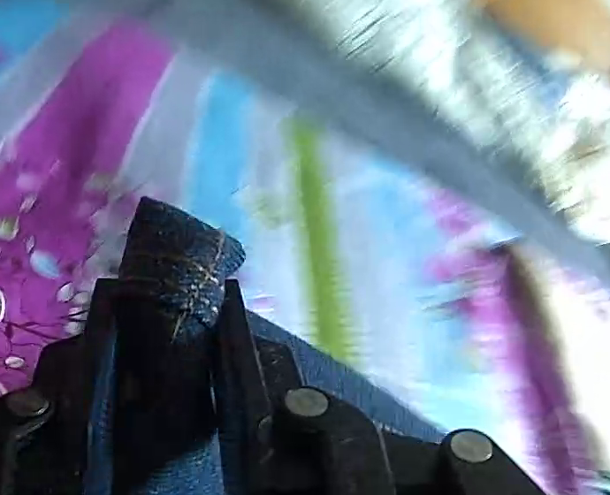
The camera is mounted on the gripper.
Question: how far away is point column 338, row 253 from the camera in this shot
Answer in a sentence.
Answer: Seen from the camera, point column 338, row 253 lies at a depth of 15.3 in.

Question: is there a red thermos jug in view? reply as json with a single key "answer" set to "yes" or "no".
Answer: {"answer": "no"}

Question: Of point column 324, row 19 and point column 543, row 448, which sits deeper in the scene? Answer in a sentence.
Answer: In terms of distance to the camera, between point column 324, row 19 and point column 543, row 448 the larger belongs to point column 324, row 19.

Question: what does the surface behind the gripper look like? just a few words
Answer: colorful striped, patterned fabric

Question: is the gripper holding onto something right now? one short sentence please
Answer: yes, it's got a piece of dark blue denim between its jaws.

Question: which one closer to camera, point column 318, row 20 or the dark blue jeans seen at column 177, row 262? Answer in a sentence.
Answer: Checking point column 318, row 20 against the dark blue jeans seen at column 177, row 262, the one with less depth is the dark blue jeans seen at column 177, row 262.

